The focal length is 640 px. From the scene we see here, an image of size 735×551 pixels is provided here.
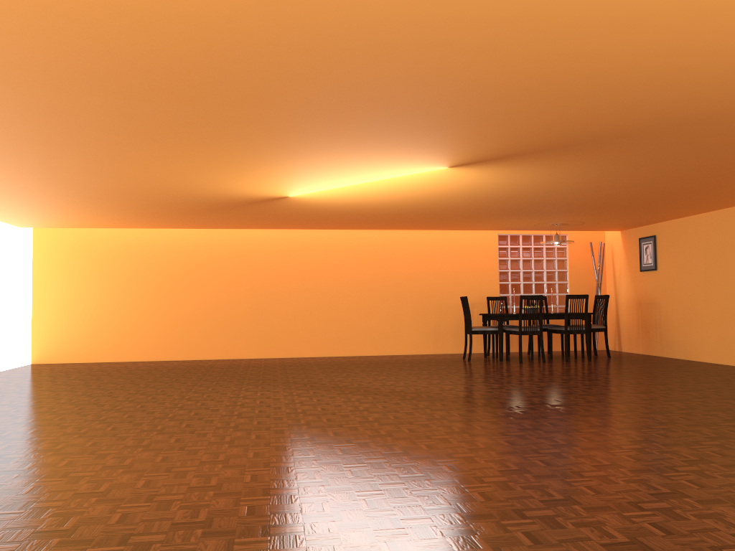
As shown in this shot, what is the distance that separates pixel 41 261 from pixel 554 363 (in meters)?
6.59

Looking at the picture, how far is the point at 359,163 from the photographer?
4.53m

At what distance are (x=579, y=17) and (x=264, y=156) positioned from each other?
8.15 ft

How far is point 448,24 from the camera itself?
7.54 feet

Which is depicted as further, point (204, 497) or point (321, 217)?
point (321, 217)

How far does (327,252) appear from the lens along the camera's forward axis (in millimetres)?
8852

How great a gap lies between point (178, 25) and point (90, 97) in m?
1.00

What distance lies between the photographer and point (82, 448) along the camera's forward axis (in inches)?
127

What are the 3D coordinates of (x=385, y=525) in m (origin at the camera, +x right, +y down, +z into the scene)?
(0.06, 0.80, 2.03)

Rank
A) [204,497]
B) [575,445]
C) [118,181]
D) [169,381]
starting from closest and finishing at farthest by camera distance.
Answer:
[204,497] → [575,445] → [118,181] → [169,381]

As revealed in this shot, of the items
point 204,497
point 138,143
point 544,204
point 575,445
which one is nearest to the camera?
point 204,497

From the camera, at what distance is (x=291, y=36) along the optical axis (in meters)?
2.39

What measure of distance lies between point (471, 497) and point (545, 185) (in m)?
3.72

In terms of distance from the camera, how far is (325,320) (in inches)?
347

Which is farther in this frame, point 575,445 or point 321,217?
point 321,217

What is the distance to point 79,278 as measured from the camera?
328 inches

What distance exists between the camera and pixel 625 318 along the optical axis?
8.95 m

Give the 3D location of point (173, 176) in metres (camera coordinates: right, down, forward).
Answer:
(-1.49, -0.76, 4.89)

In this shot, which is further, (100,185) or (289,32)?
(100,185)

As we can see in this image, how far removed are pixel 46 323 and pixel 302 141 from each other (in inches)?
233

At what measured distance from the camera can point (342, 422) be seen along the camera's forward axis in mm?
3837

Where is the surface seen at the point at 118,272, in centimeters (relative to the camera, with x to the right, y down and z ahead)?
(-329, -3, 842)

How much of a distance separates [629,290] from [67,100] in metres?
7.77
